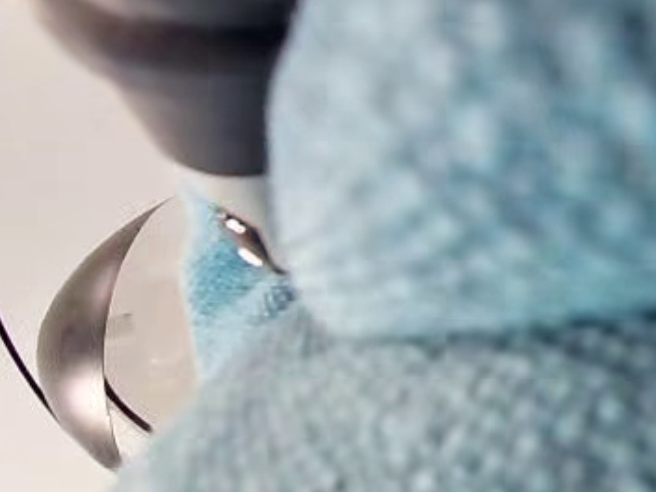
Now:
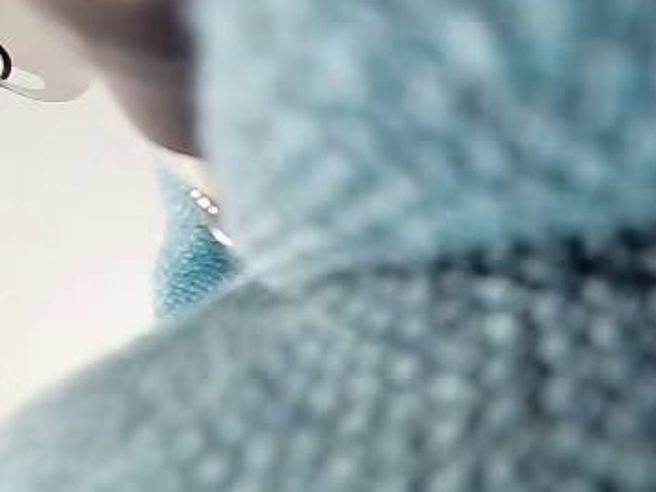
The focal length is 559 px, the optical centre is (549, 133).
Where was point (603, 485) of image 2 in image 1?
out of view
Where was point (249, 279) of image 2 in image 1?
on the gripper
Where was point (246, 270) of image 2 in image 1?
on the gripper
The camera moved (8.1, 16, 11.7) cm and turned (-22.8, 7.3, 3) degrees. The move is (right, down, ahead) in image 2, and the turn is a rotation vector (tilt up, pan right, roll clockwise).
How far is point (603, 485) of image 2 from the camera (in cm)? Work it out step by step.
Match in image 1: out of view, so can't triangulate
Depth by eye ≈ 4.1 cm
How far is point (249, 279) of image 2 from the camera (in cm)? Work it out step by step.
Match in image 1: it moves with the camera, so can't triangulate
Depth by eye ≈ 6.5 cm
